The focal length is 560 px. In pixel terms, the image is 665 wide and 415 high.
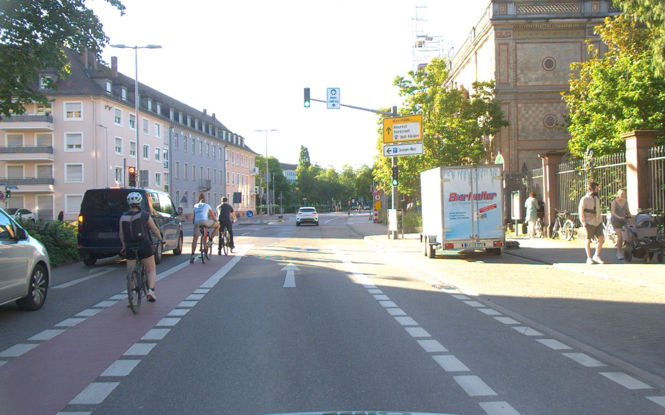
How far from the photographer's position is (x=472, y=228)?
1564 centimetres

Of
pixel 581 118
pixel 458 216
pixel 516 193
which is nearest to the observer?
pixel 458 216

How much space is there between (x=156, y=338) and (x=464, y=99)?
95.2ft

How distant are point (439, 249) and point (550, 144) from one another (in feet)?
43.3

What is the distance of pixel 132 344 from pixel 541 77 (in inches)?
984

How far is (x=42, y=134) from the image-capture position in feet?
166

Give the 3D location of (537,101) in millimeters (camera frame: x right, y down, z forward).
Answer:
(9598, -4734, 26933)

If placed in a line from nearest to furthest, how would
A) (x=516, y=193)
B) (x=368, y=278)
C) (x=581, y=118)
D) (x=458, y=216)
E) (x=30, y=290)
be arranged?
1. (x=30, y=290)
2. (x=368, y=278)
3. (x=458, y=216)
4. (x=581, y=118)
5. (x=516, y=193)

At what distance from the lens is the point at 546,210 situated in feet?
70.9

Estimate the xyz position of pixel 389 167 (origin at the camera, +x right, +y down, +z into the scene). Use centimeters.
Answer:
(262, -178, 2847)

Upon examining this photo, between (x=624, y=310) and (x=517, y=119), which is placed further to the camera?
(x=517, y=119)

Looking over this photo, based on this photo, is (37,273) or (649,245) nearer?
(37,273)

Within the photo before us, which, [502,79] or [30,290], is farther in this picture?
[502,79]

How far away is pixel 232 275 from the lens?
513 inches

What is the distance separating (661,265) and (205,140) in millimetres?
72438

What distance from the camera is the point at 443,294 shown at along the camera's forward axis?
1041cm

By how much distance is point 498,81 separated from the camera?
26897 millimetres

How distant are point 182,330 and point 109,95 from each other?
5207 centimetres

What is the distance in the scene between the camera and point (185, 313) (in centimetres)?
826

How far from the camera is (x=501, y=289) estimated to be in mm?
10731

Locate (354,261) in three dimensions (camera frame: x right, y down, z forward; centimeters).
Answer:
(50, 161, 1655)

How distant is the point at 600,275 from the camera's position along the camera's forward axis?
39.3ft

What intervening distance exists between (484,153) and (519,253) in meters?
9.31
